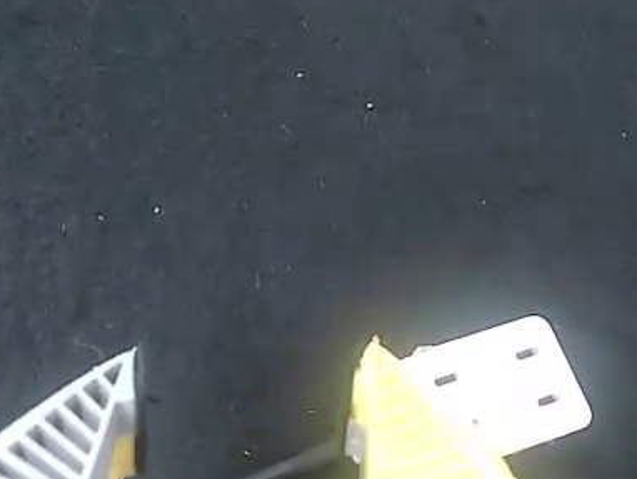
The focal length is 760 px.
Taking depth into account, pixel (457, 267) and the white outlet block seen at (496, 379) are 4.1 centimeters apart.
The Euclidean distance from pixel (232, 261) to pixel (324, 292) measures 2.6 centimeters.
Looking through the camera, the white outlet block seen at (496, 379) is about 18.8 centimeters away.
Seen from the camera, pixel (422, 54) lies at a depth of 25.4 centimeters.
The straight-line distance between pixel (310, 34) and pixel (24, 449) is 18.4 centimeters.
